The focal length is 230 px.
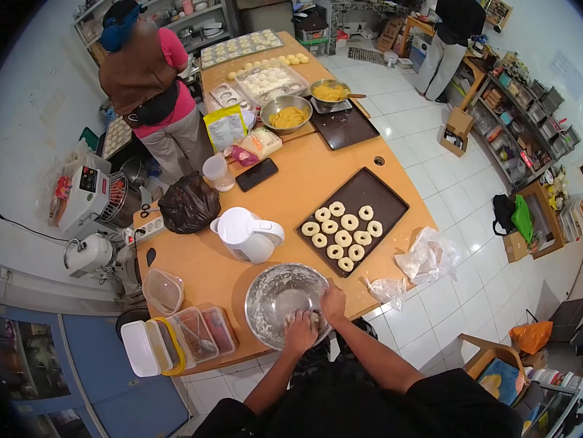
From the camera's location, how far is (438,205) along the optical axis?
149.9 cm

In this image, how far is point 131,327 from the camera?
436 mm

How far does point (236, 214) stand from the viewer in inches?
23.42

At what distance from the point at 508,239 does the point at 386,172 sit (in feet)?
5.192

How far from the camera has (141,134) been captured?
94.6 cm

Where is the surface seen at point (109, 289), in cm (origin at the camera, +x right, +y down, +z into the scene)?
(-155.9, 57.0, 136.1)

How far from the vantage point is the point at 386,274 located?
705 millimetres

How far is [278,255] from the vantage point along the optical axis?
76.9 centimetres

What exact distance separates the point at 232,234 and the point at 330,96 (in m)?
0.748

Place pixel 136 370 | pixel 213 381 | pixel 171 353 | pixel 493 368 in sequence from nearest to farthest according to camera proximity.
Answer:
pixel 136 370 → pixel 171 353 → pixel 493 368 → pixel 213 381

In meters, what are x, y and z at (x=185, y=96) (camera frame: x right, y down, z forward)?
(-0.564, -0.640, 0.952)

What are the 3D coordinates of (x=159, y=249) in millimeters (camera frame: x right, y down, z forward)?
(-542, 117, 796)

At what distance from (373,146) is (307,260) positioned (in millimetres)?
558

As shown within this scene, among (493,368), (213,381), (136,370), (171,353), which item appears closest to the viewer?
(136,370)

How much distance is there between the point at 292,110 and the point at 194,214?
0.607 m

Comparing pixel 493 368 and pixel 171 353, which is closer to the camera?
pixel 171 353

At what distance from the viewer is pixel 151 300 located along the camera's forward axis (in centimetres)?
69.2

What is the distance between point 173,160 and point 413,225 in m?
1.469

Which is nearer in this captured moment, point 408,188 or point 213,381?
point 408,188

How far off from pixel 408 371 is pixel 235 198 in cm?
77.9

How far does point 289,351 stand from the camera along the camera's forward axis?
50.9 cm

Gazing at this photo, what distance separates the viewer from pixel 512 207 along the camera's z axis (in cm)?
128.6
